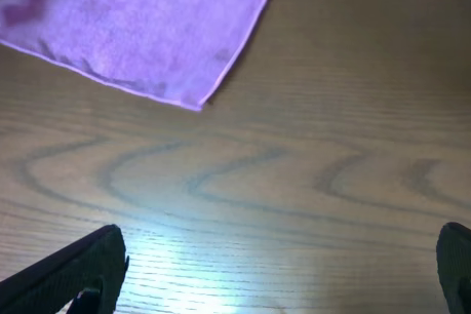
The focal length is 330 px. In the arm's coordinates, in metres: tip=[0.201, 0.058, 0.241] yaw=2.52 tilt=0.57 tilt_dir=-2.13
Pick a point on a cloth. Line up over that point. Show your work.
Cloth: pixel (133, 12)
Going straight down, the gripper lands at: (287, 196)
Error right in the image ≈ -0.174 m
Error up in the image ≈ 0.203 m
Image right, in the arm's axes = (cos(yaw), sin(yaw)) = (cos(2.52), sin(2.52)) = (-0.813, 0.582)
Image up, in the arm's axes = (-sin(yaw), cos(yaw)) = (-0.582, -0.813)
Move = error right · image right + error up · image up = -0.174 · (-0.813, 0.582) + 0.203 · (-0.582, -0.813) = (0.023, -0.266) m
Goal = tip + move = (0.201, 0.058) + (0.023, -0.266) = (0.224, -0.208) m
Distance to move = √(0.023² + (-0.266)²) = 0.267 m
Lined up before moving (within 0.02 m)? 0.267 ≥ 0.02, so no
